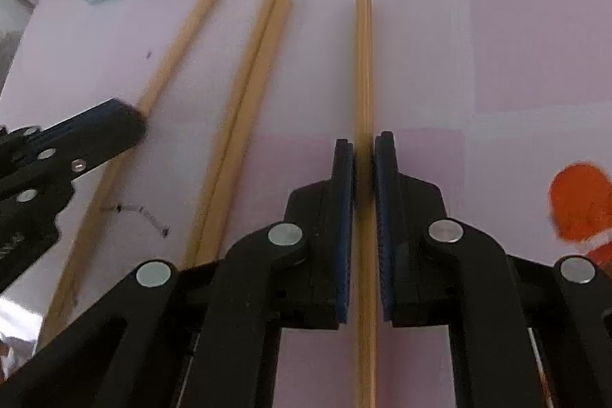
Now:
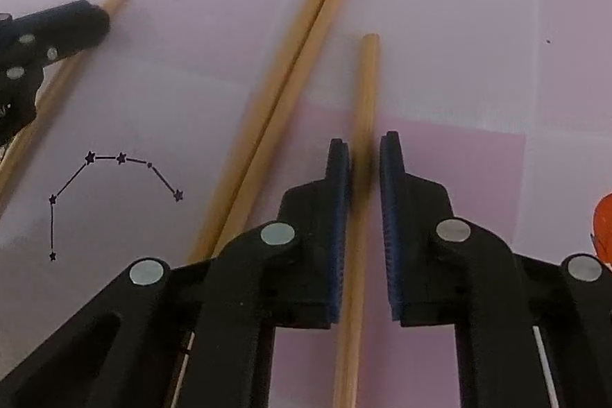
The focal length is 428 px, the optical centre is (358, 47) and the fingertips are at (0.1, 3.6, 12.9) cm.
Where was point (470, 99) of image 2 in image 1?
[406, 103]
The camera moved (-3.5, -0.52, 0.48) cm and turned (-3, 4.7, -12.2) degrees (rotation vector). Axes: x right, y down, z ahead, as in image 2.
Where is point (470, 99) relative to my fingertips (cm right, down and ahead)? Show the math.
In image 1: (406, 103)
Lens distortion: small
Corrected for the turn = (406, 103) rotated by (3, -4.7, 12.2) degrees = (360, 85)
Shift in x = 360 - 470 = -110 px
Pixels from centre = 360 - 358 = 2 px
Depth = (focal length * move right - pixels from centre * move ahead) / shift = (428 * (-3.5) - 2 * 0.48) / (-110) = (-1498 - 0.96) / (-110) = -1498.96 / (-110) = 13.6 cm
Right of the camera = (x - centre x) * depth / focal length = (470 - 358) * 13.6 / 428 = 3.6 cm
Down from the camera = (y - centre y) * depth / focal length = (99 - 47) * 13.6 / 428 = 1.7 cm
From the fingertips = (right, down, depth) - fingertips = (3.6, 1.7, 13.6) - (0.1, 3.6, 12.9) = (3.5, -1.9, 0.7) cm
Between the fingers? maybe
